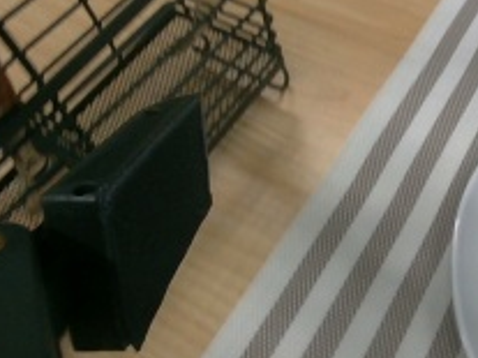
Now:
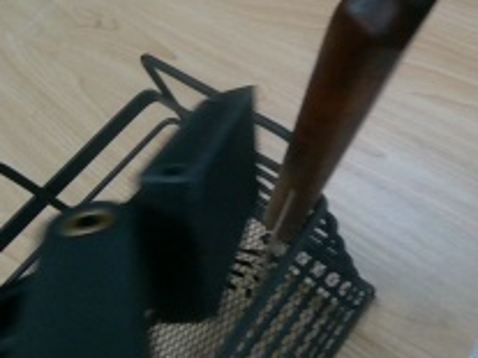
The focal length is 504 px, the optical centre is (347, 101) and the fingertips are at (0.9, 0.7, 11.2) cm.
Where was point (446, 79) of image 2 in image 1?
out of view
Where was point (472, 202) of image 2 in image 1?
[368, 21]
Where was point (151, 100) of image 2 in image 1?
out of view
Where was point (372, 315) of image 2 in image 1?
[288, 98]
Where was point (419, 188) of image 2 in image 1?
[326, 15]
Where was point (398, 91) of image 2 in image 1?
out of view
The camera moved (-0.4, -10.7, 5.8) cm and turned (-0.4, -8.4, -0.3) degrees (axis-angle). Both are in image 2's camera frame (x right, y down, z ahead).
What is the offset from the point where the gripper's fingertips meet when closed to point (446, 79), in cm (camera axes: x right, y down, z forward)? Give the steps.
In image 1: out of view, so can't triangulate
Depth by eye ≈ 31.6 cm
Right of the camera = (x - centre x) · depth / focal length = (446 - 347) · 31.6 / 504 = 6.2 cm
Down from the camera = (y - centre y) · depth / focal length = (79 - 101) · 31.6 / 504 = -1.4 cm
Offset = (right, down, depth) - fingertips = (6.2, -1.4, 31.6) - (0.9, 0.7, 11.2) = (5.3, -2.1, 20.4) cm
If I closed now, would that point be between the fingertips? no
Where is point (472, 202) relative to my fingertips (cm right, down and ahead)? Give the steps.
In image 1: (368, 21)
Lens distortion: small
Corrected for the turn = (368, 21) rotated by (0.4, 8.4, 0.3) degrees = (444, 16)
Disparity in y = 16 - 202 = -186 px
Pixels from centre = 16 - 101 = -85 px
Depth = (focal length · move down - pixels from centre · move ahead) / disparity = (504 · (-10.7) - (-85) · 5.8) / (-186) = (-5392.8 - (-493)) / (-186) = -4899.8 / (-186) = 26.3 cm
Right of the camera = (x - centre x) · depth / focal length = (472 - 347) · 26.3 / 504 = 6.5 cm
Down from the camera = (y - centre y) · depth / focal length = (202 - 101) · 26.3 / 504 = 5.3 cm
Offset = (right, down, depth) - fingertips = (6.5, 5.3, 26.3) - (0.9, 0.7, 11.2) = (5.6, 4.6, 15.1) cm
If I closed now, would that point be between the fingertips? no
